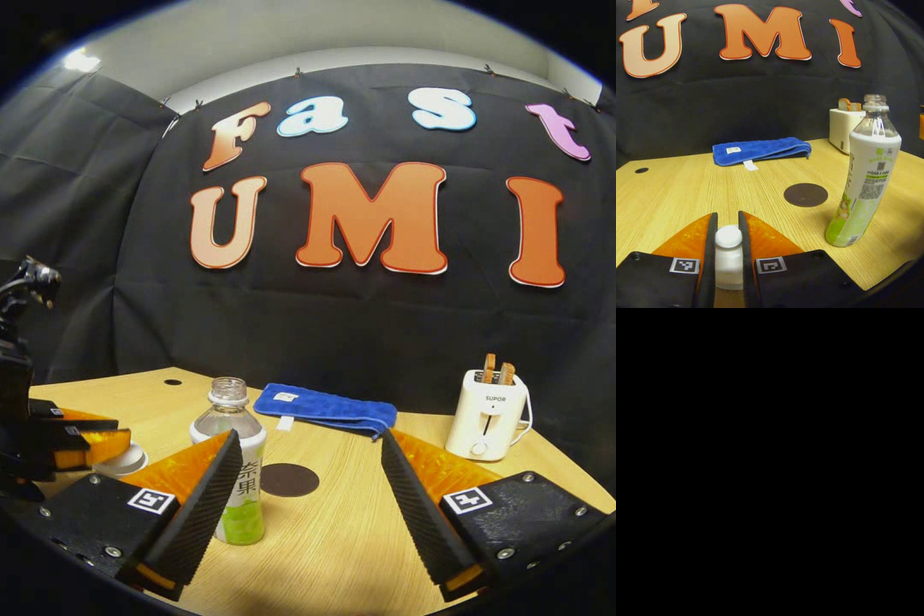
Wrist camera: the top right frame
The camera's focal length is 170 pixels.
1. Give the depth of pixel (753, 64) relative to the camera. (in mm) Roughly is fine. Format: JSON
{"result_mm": 534}
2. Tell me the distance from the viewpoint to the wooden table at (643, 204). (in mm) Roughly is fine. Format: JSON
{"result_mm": 287}
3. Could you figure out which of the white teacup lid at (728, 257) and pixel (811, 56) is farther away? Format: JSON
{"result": "pixel (811, 56)"}
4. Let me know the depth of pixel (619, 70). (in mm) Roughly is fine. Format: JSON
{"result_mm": 362}
